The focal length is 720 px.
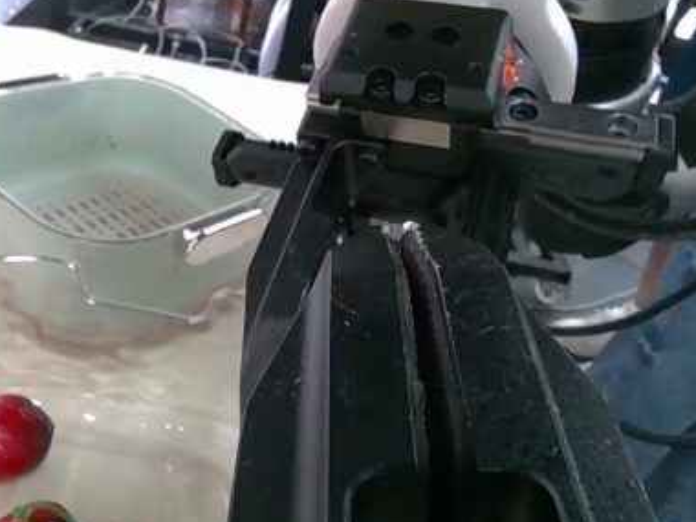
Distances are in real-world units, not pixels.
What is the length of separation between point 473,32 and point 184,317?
0.811 ft

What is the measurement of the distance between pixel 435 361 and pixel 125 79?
1.309 ft

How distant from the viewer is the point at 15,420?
0.277 metres

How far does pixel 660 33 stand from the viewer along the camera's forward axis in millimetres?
283

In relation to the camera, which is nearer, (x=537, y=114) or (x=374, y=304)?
(x=374, y=304)

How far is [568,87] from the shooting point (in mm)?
165

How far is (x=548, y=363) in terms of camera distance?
0.223ft

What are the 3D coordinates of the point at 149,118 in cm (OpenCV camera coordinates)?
(-12.2, -8.8, 43.6)

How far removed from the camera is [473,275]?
76mm

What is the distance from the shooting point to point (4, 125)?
385mm

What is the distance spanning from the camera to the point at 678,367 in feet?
2.884

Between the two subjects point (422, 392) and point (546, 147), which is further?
point (546, 147)

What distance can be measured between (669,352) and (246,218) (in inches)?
27.64

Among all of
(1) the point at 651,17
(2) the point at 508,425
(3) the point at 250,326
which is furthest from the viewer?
(1) the point at 651,17

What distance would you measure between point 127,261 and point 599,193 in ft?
0.727

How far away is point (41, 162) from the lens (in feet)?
1.359

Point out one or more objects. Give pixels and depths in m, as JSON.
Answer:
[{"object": "colander", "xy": [2, 147], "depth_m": 0.390}]

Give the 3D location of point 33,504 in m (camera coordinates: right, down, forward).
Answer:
(-0.107, 0.083, 0.252)
